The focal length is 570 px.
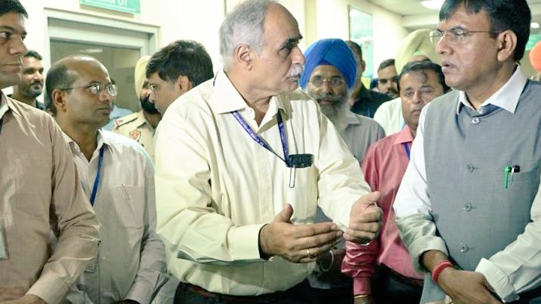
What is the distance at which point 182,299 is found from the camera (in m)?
2.00

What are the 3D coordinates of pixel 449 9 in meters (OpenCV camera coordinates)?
(0.62, -0.50, 2.01)

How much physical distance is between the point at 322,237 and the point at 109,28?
4508mm

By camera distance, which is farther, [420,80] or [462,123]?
[420,80]

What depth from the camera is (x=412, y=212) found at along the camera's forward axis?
2074 mm

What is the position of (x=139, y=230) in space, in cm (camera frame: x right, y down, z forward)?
(-56, 34, 245)

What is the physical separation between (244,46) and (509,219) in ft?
3.35

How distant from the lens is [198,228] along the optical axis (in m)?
1.71

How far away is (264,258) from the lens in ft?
5.54

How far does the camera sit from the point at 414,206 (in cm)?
208

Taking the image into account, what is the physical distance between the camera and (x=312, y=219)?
2.03 m

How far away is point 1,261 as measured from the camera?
70.1 inches

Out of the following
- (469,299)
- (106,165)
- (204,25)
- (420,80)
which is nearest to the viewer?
(469,299)

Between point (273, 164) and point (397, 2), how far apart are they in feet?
35.9

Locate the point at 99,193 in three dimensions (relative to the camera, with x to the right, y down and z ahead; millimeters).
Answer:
(-721, 175, 2391)

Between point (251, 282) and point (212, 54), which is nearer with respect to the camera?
point (251, 282)

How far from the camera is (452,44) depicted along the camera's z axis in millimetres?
1985

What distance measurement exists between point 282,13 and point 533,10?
471 inches

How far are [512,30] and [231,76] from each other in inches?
37.7

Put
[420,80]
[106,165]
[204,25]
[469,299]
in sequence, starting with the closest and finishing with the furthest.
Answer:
1. [469,299]
2. [106,165]
3. [420,80]
4. [204,25]

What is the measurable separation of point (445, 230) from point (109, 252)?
1.32 metres

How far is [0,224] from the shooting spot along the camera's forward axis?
1779mm

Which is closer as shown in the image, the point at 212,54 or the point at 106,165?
the point at 106,165
